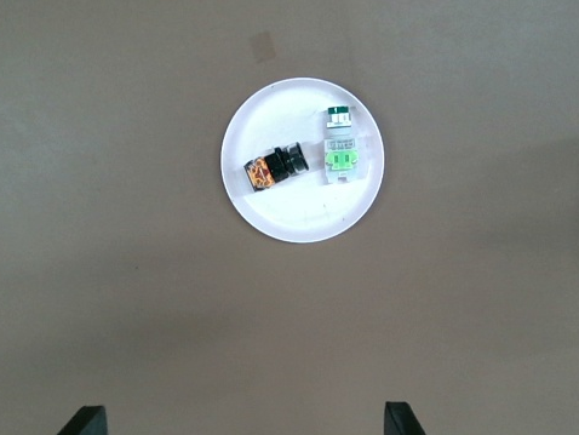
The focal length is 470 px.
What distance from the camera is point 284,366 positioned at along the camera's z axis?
0.594 metres

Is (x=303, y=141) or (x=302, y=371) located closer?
(x=303, y=141)

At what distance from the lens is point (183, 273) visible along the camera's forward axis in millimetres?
573

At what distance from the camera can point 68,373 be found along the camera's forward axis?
594mm

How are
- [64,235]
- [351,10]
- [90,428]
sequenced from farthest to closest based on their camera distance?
[64,235] → [351,10] → [90,428]

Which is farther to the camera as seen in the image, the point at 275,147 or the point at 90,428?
the point at 275,147

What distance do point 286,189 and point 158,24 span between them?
0.764 feet

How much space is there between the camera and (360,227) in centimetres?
56.5

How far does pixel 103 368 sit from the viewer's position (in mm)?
594

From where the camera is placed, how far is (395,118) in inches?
21.42

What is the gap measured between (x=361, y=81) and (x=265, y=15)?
12.9cm

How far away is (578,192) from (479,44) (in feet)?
0.690

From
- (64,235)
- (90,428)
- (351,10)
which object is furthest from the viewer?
(64,235)

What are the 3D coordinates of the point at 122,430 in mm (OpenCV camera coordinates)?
(-223, 285, 609)

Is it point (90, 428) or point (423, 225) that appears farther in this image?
point (423, 225)

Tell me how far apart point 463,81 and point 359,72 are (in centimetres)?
11.8

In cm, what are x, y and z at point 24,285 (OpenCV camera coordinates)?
(-33.2, 8.5, 57.4)

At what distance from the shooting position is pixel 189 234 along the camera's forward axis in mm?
565

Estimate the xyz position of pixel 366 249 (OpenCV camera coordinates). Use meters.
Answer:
(0.093, 0.038, 0.569)

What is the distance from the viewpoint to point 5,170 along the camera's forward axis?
550mm

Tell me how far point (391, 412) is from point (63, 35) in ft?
1.795

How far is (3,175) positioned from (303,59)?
379 millimetres

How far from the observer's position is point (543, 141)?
0.549m
